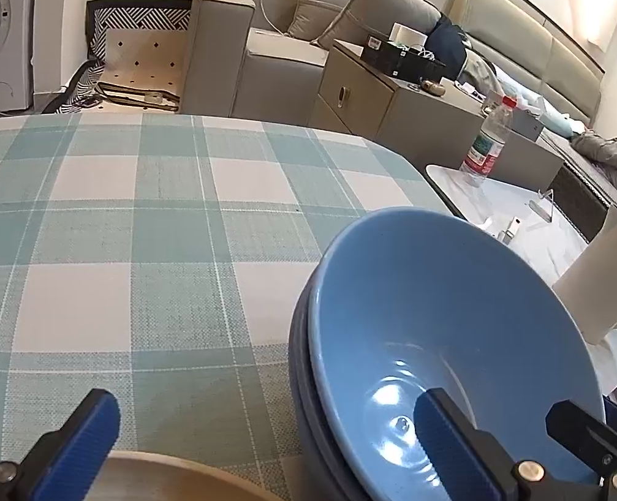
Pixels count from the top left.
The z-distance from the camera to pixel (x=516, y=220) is 73 cm.
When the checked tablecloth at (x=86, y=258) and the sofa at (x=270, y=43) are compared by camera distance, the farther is the sofa.
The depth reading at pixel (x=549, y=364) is 18 cm.
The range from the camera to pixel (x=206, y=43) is 108 cm.
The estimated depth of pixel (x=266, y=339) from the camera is 23 cm.
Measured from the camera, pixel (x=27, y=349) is 17 cm away.
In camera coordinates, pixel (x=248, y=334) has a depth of 23 cm.
